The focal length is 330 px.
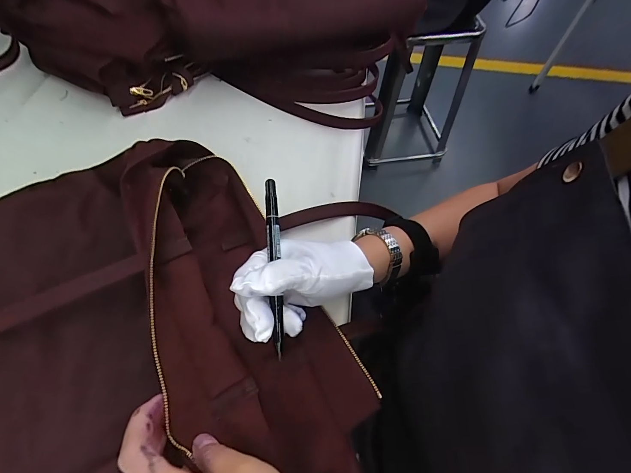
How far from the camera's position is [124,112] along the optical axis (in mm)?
456

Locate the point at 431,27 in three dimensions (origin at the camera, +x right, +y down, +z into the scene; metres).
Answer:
(0.311, -0.560, 0.888)

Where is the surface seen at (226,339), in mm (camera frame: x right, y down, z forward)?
(-75, 87, 279)

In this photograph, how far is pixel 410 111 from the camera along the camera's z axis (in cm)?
147.4

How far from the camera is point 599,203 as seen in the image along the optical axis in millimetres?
170

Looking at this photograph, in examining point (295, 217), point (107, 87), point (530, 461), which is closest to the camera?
point (530, 461)

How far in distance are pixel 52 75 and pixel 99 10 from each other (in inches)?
4.61

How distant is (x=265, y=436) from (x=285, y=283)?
0.118m

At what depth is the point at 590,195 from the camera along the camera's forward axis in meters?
0.178

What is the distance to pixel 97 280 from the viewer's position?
0.879 feet

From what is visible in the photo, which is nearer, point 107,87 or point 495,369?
point 495,369

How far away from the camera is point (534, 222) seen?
0.644 ft

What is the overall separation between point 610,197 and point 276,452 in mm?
263

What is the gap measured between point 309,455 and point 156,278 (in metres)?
0.183

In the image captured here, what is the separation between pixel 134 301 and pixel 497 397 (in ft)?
0.869

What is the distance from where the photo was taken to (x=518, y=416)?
14.6cm

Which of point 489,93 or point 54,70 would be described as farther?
point 489,93

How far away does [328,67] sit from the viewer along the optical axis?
46.0 centimetres

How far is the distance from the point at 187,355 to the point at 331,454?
132 mm

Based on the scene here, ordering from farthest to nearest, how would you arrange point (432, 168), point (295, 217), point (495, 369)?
1. point (432, 168)
2. point (295, 217)
3. point (495, 369)

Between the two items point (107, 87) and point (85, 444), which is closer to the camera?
point (85, 444)

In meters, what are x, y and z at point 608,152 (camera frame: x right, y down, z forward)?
(0.160, -0.046, 0.181)

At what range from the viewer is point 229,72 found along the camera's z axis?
0.485 m
